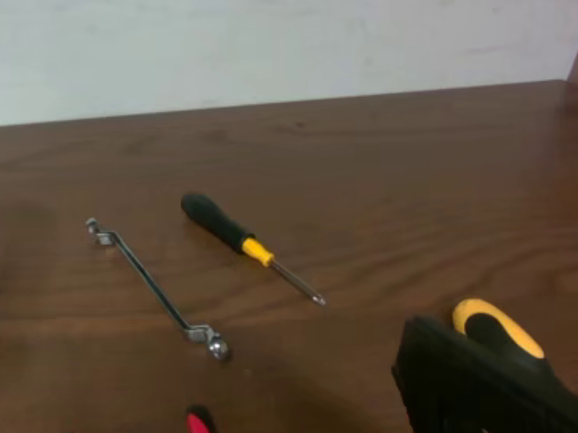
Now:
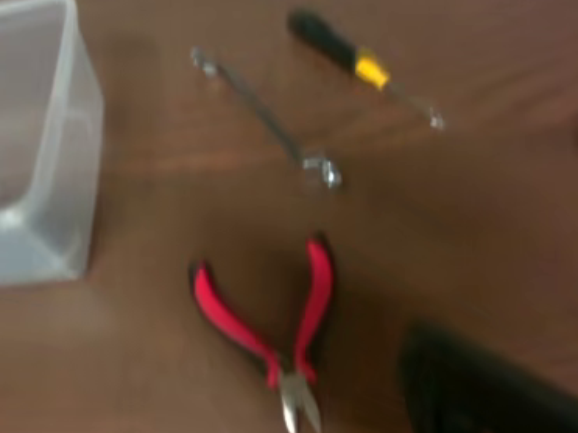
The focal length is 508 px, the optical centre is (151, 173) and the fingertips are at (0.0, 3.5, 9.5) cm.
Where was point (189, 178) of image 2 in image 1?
[67, 342]
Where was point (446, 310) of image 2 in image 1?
out of view
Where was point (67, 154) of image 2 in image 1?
out of view
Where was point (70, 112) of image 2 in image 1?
out of view
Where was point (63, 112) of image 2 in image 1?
out of view
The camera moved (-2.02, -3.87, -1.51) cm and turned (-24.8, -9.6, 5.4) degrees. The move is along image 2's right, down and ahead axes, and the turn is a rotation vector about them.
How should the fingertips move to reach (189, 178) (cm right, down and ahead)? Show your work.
In image 1: (67, 342)
Lens distortion: small
Corrected for the turn = (67, 342) rotated by (24.8, 9.6, -5.4) degrees = (161, 118)
Shift in y = 118 - 178 = -60 px
Pixels from centre = 118 - 173 = -55 px
Depth = (focal length * move down - pixels from centre * move ahead) / shift = (508 * (-3.87) - (-55) * (-1.51)) / (-60) = (-1965.96 - 83.05) / (-60) = -2049.01 / (-60) = 34.2 cm
Right of the camera = (x - centre x) * depth / focal length = (189 - 151) * 34.2 / 508 = 2.6 cm
Down from the camera = (y - centre y) * depth / focal length = (178 - 173) * 34.2 / 508 = 0.3 cm
From the fingertips = (right, down, depth) - fingertips = (2.6, 0.3, 34.2) - (0.0, 3.5, 9.5) = (2.6, -3.2, 24.7) cm
Between the fingers? no
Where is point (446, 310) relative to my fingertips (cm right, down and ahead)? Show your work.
In image 1: out of view, so can't triangulate
Depth ≈ 26.2 cm
Right of the camera ≈ 15.4 cm
Down from the camera ≈ 7.2 cm
From the fingertips = (right, down, depth) - fingertips = (15.4, 7.2, 26.2) - (0.0, 3.5, 9.5) = (15.4, 3.7, 16.7) cm
Between the fingers? no
